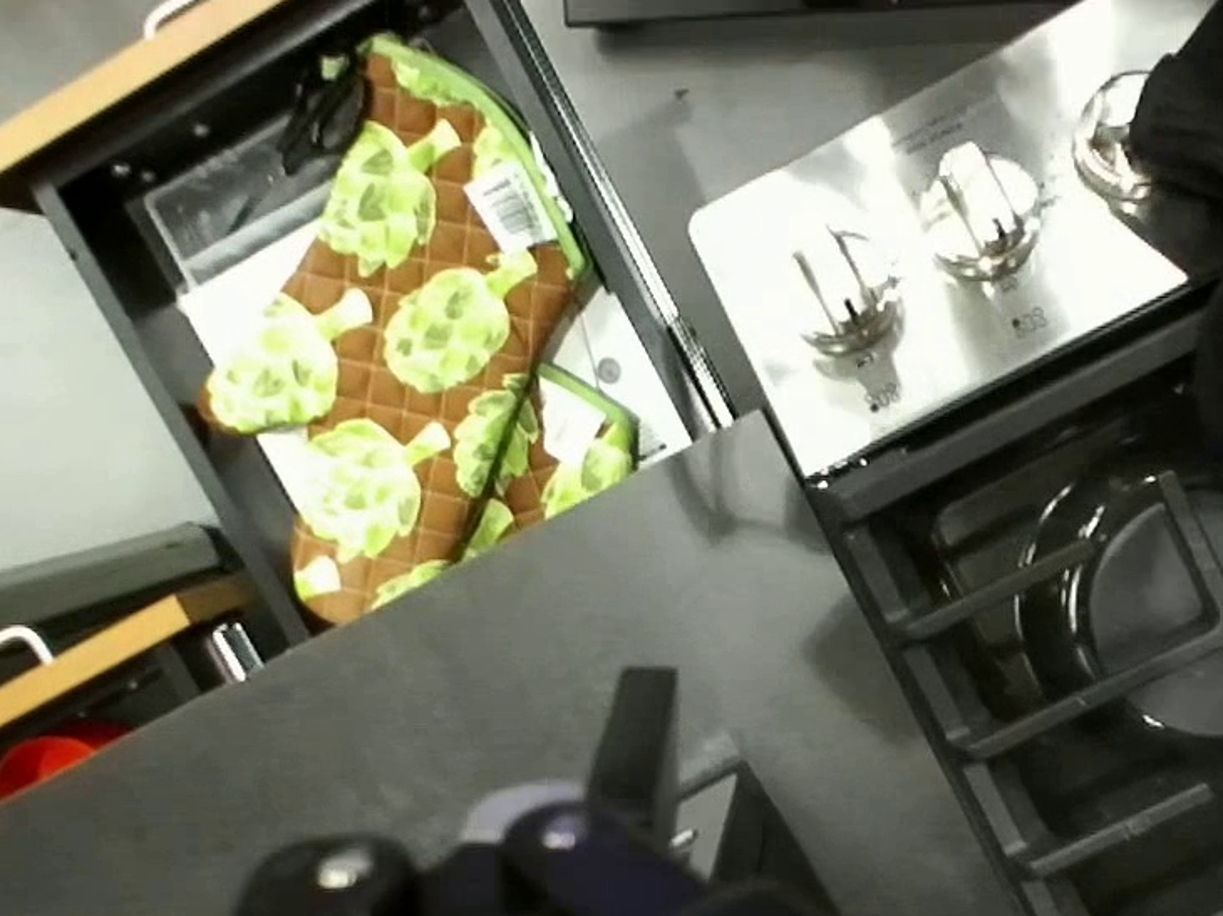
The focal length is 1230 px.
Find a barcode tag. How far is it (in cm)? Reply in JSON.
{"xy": [501, 193], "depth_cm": 67.1}
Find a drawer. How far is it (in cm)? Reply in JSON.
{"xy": [166, 114], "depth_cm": 67.1}
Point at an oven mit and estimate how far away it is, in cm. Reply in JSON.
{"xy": [391, 357], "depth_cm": 70.3}
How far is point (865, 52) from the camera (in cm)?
138.0
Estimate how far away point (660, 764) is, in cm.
13.3
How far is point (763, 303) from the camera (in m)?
0.545
